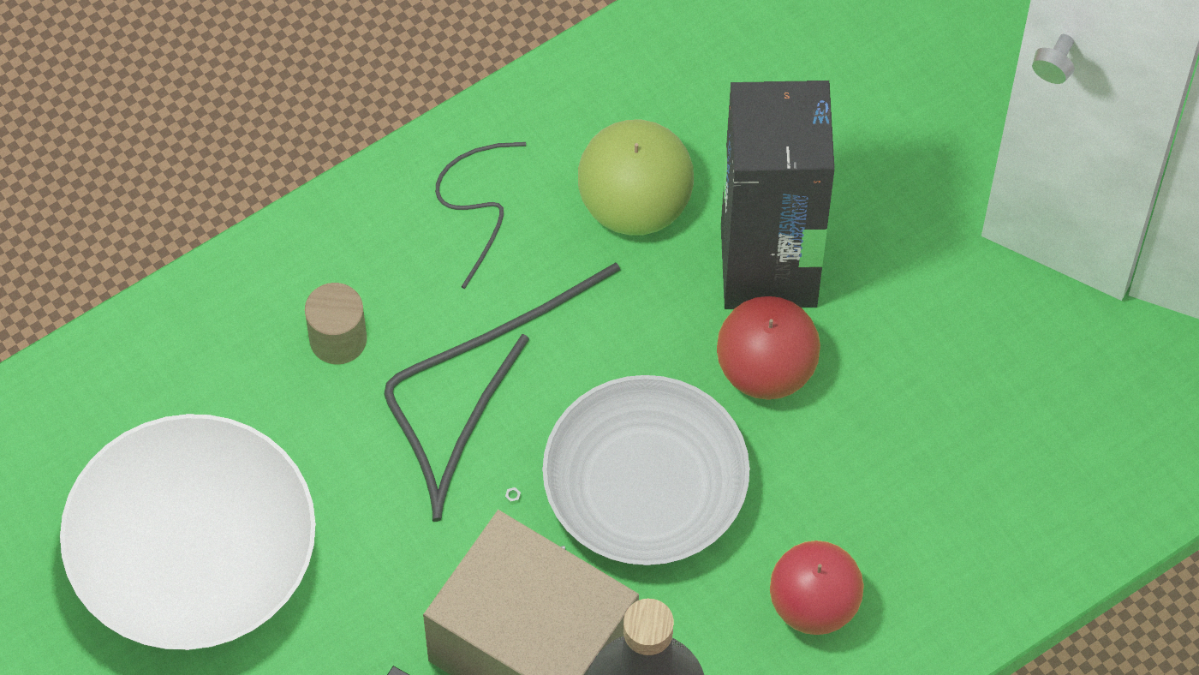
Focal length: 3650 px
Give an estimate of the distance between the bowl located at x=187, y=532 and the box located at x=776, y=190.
approx. 0.48 m
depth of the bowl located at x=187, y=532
approx. 2.54 m
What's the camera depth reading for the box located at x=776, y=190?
approx. 2.46 m
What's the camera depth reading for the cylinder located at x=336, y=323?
approx. 2.56 m
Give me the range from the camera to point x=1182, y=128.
approx. 2.40 m
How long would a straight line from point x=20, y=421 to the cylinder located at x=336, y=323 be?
approx. 0.24 m
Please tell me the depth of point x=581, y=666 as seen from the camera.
approx. 2.41 m
